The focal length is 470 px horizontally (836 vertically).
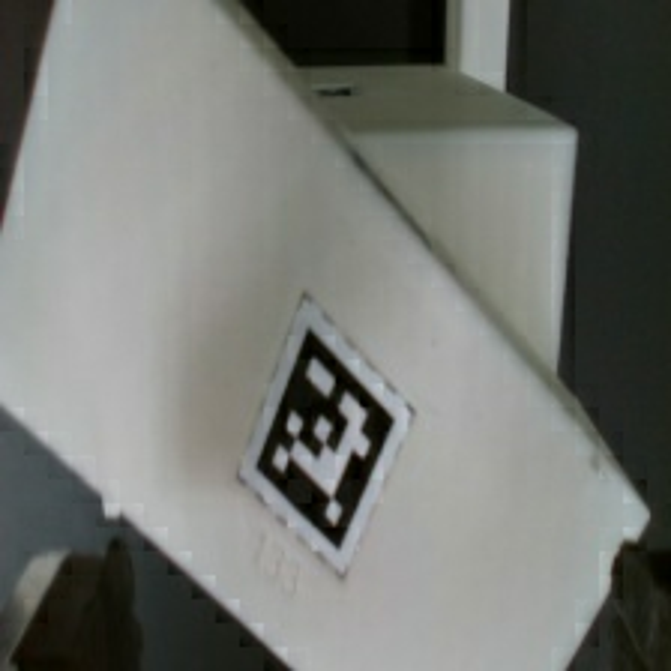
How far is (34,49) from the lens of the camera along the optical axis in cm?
23.2

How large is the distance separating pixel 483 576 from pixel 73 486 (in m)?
0.26

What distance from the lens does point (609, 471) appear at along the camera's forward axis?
0.310 feet

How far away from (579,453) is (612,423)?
22.0 centimetres

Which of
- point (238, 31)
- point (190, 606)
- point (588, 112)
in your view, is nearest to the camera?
point (238, 31)

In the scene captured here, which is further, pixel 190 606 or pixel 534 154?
pixel 190 606

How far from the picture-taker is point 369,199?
8.2 centimetres

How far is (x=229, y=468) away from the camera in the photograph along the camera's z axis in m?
0.09

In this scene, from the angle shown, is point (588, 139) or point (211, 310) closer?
point (211, 310)

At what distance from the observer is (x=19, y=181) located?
0.261ft

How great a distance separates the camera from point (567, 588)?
9.9 cm

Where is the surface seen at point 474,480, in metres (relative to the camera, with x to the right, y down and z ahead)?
(0.026, 0.017, 0.093)

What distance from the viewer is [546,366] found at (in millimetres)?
116

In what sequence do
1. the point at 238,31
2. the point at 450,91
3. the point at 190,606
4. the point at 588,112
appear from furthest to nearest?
the point at 190,606, the point at 588,112, the point at 450,91, the point at 238,31

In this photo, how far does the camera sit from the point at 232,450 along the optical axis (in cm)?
9.0

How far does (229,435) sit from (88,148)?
3.7cm

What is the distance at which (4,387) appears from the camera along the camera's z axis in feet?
0.28

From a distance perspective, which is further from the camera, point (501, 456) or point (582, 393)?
point (582, 393)

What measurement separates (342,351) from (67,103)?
0.05m

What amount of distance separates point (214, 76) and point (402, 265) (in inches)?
1.45

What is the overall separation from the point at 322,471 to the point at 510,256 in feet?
0.20

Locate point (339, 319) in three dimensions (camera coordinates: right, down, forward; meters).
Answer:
(0.000, -0.001, 0.086)

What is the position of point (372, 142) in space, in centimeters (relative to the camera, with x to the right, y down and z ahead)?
(0.8, -2.5, 11.3)
